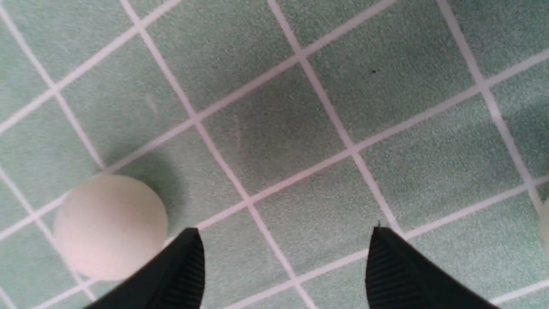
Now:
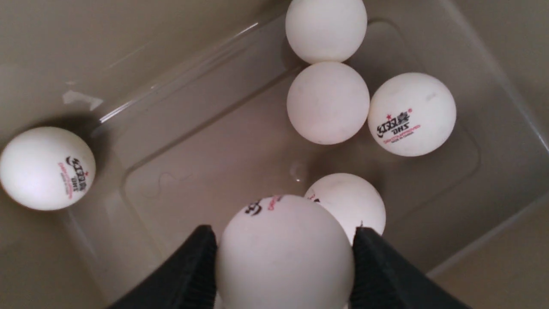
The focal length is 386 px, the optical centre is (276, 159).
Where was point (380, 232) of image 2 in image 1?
on the gripper
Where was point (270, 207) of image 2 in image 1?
moved
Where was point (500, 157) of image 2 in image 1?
out of view
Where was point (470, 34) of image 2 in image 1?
out of view
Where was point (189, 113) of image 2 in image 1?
out of view
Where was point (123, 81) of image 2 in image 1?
out of view
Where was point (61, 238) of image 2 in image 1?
out of view
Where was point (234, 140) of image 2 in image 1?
out of view
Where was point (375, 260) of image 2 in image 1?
on the gripper
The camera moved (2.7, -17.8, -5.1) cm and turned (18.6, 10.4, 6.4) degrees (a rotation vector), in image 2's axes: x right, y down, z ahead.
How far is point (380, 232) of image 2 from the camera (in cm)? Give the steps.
In image 1: it moves with the camera, so can't triangulate
Depth by eye ≈ 17.5 cm
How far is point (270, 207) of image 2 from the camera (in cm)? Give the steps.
In image 1: it moved, so can't triangulate
Depth by eye ≈ 10.7 cm
